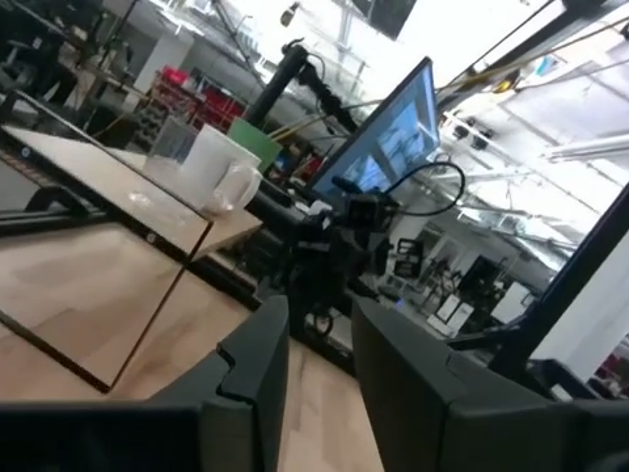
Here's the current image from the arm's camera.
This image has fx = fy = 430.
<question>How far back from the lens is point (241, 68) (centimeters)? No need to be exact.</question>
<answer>460 centimeters</answer>
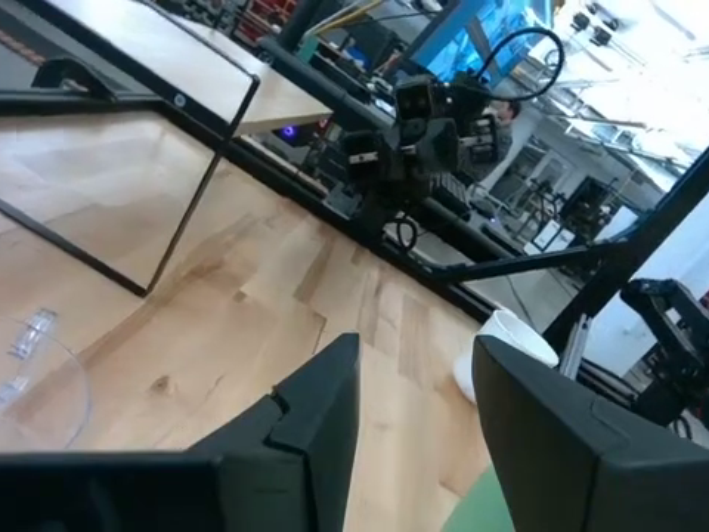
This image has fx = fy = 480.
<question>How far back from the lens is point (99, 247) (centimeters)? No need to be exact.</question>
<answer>41 centimeters</answer>
